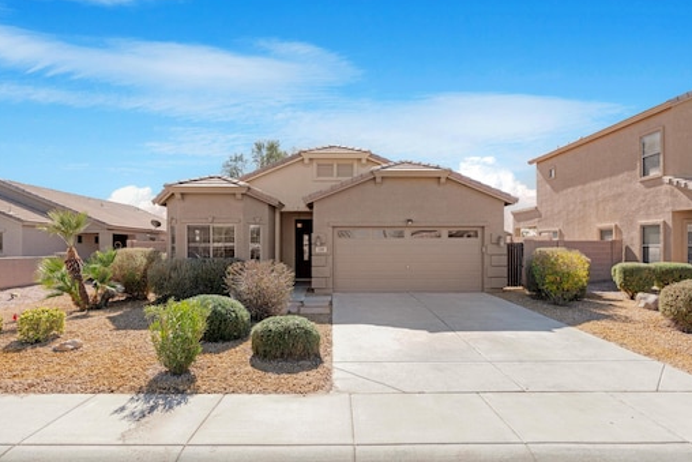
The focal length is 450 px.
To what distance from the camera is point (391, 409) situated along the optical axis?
557 centimetres

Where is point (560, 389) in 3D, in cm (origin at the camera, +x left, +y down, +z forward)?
(-303, 223, 635)

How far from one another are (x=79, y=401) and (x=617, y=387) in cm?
737

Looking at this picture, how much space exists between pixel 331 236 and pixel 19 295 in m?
11.5

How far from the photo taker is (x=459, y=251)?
1544 cm

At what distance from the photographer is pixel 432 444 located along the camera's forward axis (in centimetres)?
465

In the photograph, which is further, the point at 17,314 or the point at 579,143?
the point at 579,143

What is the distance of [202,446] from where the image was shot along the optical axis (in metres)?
4.56

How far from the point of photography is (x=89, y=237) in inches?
1031

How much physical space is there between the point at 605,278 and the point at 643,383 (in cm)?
1320

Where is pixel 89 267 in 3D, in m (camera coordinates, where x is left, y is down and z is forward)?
(7.10, 1.02, 12.30)

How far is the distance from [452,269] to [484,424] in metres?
10.5

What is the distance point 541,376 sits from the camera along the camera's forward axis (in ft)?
22.5

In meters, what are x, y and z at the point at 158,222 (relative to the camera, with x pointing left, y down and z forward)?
(14.33, -0.61, 34.21)

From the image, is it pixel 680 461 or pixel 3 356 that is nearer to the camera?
pixel 680 461

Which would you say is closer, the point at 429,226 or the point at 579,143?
the point at 429,226

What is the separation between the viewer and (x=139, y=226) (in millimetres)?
29602

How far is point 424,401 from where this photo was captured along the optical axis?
5.86m

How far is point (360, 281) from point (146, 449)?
1108 cm

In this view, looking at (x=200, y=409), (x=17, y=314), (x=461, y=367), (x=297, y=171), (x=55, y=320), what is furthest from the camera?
(x=297, y=171)

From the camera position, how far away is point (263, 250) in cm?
1520

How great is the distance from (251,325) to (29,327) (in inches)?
166

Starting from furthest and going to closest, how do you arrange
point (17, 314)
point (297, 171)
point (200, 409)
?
point (297, 171)
point (17, 314)
point (200, 409)
